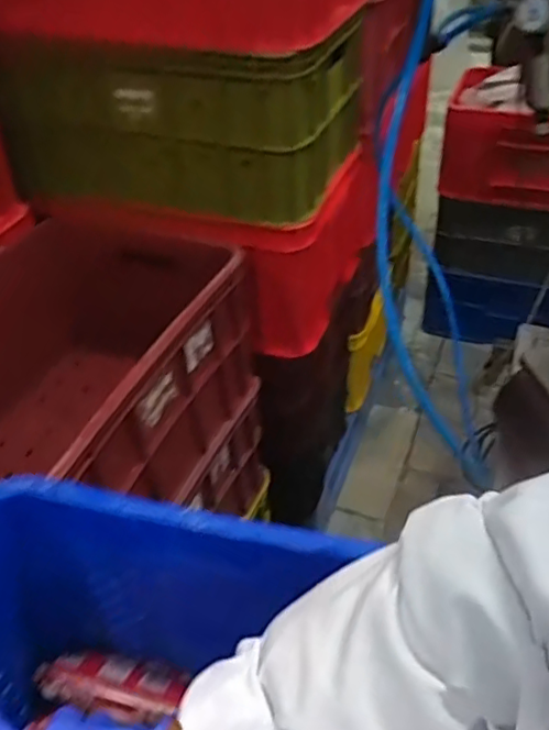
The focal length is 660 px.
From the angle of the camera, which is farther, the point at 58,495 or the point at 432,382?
the point at 432,382

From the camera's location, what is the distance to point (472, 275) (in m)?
1.85

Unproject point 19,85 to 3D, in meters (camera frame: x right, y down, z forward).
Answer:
(-0.374, -0.410, 0.962)

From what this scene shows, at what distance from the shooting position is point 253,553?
1.405ft

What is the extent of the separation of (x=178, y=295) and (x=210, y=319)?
203 mm

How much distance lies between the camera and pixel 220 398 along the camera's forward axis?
0.95m

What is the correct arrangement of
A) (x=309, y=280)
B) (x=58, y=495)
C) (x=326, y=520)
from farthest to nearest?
(x=326, y=520) → (x=309, y=280) → (x=58, y=495)

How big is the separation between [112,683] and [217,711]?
23.8 cm

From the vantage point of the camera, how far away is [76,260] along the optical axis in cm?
102.9

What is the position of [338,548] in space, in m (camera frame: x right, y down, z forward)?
(0.040, 0.114, 0.411)

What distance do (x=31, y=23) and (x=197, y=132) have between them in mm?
269

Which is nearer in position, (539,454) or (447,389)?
(539,454)

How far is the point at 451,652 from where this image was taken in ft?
0.91

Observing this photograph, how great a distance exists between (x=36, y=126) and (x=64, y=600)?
2.456ft

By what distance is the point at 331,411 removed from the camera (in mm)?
1459

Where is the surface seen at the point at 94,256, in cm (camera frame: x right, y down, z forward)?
(-28.1, -16.9, 102.5)

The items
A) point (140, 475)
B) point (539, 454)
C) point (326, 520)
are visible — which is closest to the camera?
point (539, 454)

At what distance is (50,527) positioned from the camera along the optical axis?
1.534ft

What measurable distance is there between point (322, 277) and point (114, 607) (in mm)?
641

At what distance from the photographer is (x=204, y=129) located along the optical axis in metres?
0.89

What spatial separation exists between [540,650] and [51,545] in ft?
1.14

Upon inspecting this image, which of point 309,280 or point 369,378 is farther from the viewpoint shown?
point 369,378

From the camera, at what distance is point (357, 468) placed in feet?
5.68
